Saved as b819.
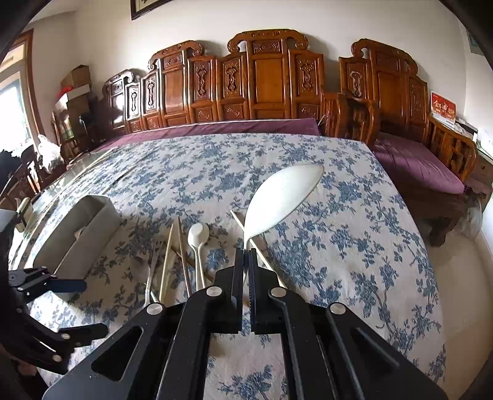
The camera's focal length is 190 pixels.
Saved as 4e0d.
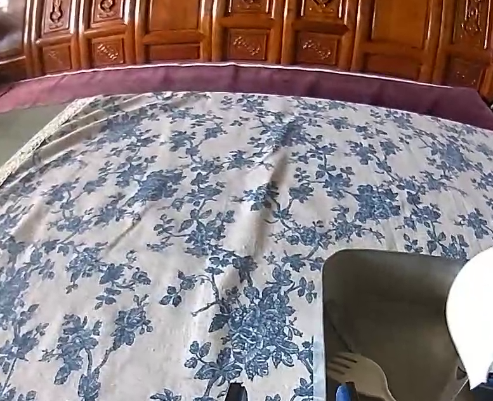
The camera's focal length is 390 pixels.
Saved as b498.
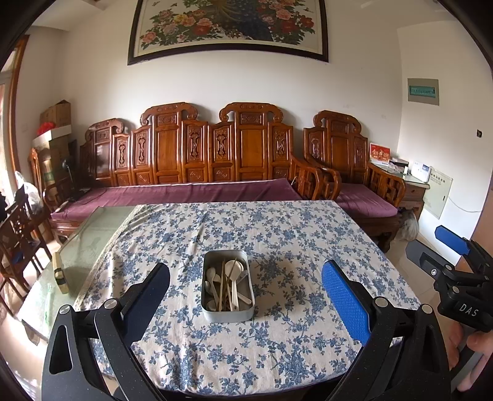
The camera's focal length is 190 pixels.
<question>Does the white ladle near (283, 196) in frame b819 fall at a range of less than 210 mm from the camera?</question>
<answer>yes</answer>
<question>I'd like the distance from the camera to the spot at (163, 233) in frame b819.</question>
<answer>280 mm</answer>
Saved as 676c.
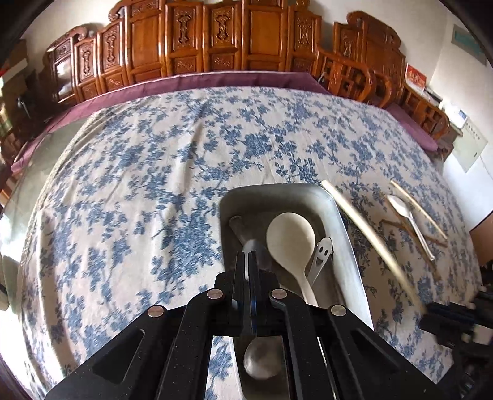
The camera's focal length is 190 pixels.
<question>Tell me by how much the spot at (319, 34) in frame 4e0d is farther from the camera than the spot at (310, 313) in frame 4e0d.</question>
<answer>882 mm</answer>
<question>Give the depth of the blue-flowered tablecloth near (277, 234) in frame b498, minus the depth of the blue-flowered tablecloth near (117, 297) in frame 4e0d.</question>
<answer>422 mm</answer>
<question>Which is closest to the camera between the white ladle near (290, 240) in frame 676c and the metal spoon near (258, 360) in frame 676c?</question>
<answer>the metal spoon</answer>
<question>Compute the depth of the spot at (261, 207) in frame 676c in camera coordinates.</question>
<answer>216 mm</answer>
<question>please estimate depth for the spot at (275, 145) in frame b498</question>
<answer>1497 mm</answer>
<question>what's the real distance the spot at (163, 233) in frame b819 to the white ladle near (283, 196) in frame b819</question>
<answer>236 mm</answer>
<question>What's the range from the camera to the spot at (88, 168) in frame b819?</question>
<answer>587 mm</answer>
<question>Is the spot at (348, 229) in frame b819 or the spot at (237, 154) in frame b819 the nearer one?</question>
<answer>the spot at (348, 229) in frame b819</answer>
